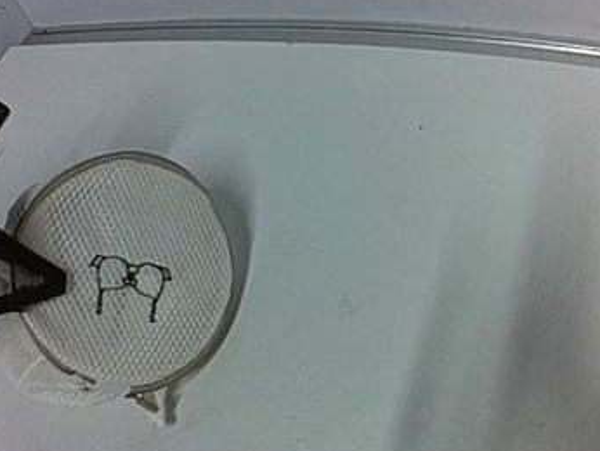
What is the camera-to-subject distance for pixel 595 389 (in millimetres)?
336

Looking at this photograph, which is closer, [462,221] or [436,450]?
[436,450]

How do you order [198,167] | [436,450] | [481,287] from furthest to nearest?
[198,167] > [481,287] > [436,450]

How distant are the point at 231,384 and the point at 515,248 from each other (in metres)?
0.226

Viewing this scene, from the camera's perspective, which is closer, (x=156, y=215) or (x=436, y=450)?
(x=436, y=450)

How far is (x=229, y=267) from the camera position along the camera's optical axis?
439mm

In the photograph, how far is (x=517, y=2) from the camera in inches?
20.26

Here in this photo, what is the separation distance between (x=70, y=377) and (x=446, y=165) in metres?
0.322

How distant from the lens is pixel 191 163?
1.786 feet

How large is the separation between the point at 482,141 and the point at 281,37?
26.8 centimetres

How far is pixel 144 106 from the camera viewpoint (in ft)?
2.014

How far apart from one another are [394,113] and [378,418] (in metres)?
0.264

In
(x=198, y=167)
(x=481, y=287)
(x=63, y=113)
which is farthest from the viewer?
(x=63, y=113)

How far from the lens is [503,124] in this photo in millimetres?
469

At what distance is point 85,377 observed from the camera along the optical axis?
1.170ft

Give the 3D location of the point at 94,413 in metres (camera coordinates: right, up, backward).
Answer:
(-0.162, -0.145, -0.432)

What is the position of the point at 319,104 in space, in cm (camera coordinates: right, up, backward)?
(1.7, 11.0, -53.9)

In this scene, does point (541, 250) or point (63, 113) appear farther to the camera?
point (63, 113)

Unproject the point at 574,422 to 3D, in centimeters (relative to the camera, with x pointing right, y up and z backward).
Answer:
(16.9, -12.4, -33.0)

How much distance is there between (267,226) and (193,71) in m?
0.235

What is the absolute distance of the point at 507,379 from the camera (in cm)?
35.9

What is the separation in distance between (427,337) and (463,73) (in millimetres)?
253

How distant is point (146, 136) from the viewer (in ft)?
1.922
